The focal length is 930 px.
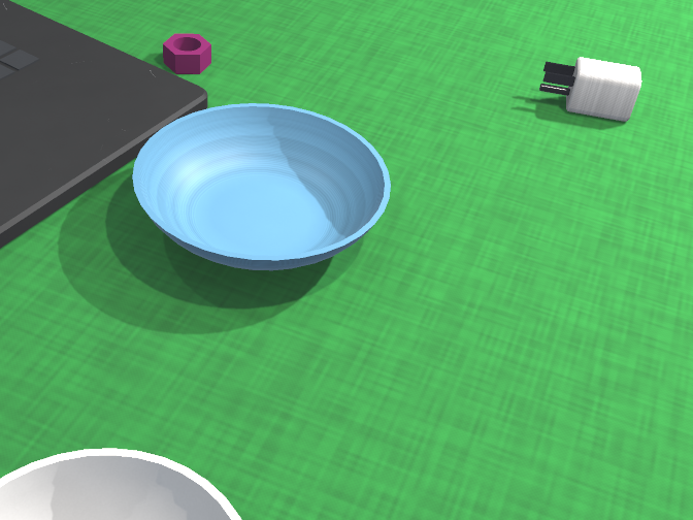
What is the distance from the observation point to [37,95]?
51.5cm

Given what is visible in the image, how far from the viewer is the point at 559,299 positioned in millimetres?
451

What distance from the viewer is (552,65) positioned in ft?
1.890

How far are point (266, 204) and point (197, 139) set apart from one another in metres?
0.052

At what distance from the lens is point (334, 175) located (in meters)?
0.488

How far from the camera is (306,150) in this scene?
49.7cm

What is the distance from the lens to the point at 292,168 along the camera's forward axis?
1.627 ft

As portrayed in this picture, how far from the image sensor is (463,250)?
47.1 cm

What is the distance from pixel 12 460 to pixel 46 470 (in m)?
0.046

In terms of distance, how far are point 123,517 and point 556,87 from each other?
0.383m

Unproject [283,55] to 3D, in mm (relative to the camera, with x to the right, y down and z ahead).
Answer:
(-41, -132, 597)

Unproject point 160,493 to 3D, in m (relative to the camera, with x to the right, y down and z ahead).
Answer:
(-0.065, 0.081, 0.322)

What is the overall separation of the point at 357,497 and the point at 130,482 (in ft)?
0.287

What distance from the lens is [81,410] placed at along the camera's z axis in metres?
0.374

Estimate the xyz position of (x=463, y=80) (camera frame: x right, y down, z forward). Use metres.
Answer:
(0.075, -0.114, 0.595)

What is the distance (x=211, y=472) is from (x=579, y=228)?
24.2 cm

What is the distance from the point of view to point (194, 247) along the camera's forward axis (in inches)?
16.14
